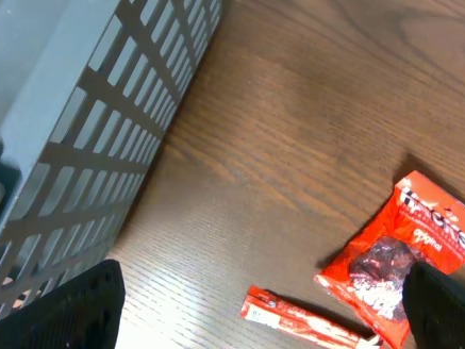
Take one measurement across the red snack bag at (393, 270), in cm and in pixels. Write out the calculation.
Actual size ~ 15.4 cm
Edge pixels: (356, 313), (455, 200)
Size in pixels = sqrt((455 - 356)**2 + (313 - 200)**2) = 150 px
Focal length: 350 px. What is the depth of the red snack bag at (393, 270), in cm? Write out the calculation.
Distance from the camera = focal length * actual size / size in pixels = 350 * 15.4 / 150 = 35.9 cm
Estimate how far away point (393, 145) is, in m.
0.39
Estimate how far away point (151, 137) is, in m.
0.30
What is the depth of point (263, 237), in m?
0.37
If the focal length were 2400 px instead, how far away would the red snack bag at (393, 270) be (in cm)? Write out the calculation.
Distance from the camera = focal length * actual size / size in pixels = 2400 * 15.4 / 150 = 246.4 cm
